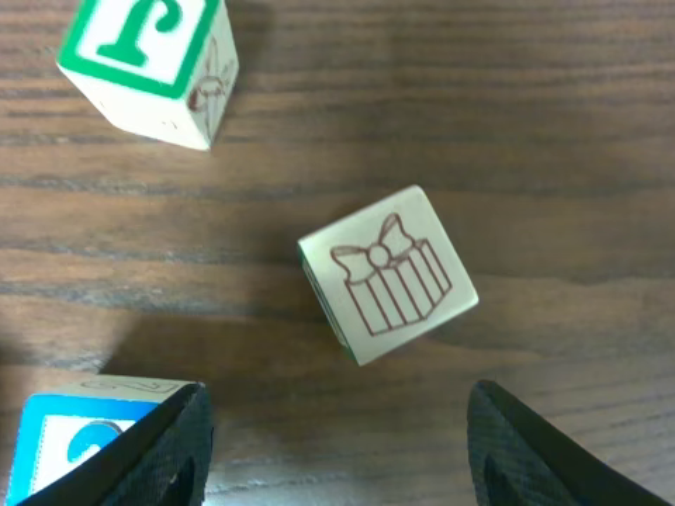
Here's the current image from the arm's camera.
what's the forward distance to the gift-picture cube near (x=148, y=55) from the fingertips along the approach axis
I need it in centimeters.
It's 3.8 centimeters.
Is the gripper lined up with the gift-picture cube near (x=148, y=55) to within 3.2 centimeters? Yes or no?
no
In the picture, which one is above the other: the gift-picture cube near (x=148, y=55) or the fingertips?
The gift-picture cube near (x=148, y=55) appears above the fingertips in the picture.
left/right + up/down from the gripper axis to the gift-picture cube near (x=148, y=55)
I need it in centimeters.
It's 4.2 centimeters to the left and 6.9 centimeters up.
